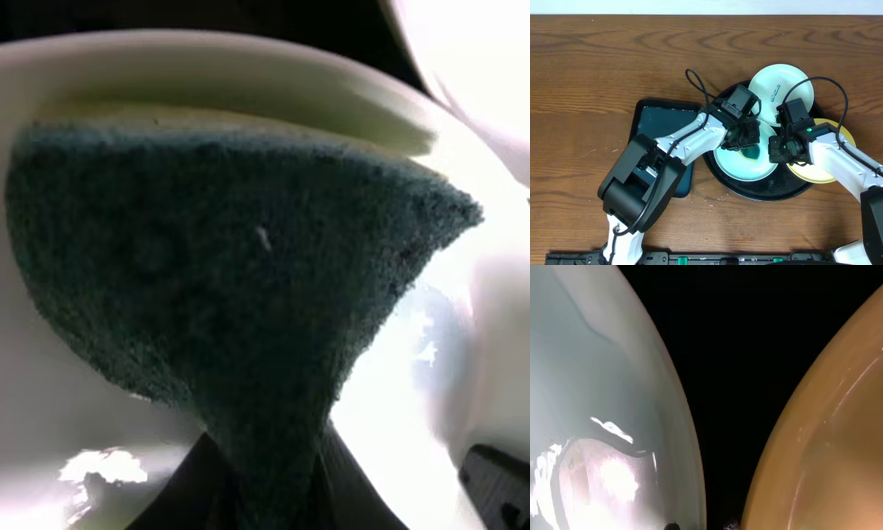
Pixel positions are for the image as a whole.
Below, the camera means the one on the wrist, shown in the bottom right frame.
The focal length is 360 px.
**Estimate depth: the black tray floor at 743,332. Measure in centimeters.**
9.1 centimeters, roughly.

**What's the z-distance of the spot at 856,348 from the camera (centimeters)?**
It's 9.0 centimeters away.

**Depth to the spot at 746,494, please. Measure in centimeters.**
9.7 centimeters, roughly.

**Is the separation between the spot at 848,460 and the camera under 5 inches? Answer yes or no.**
Yes.

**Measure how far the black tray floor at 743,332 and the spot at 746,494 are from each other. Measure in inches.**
Roughly 1.7 inches.

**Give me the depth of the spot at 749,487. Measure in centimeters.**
Somewhere near 9.7 centimeters.

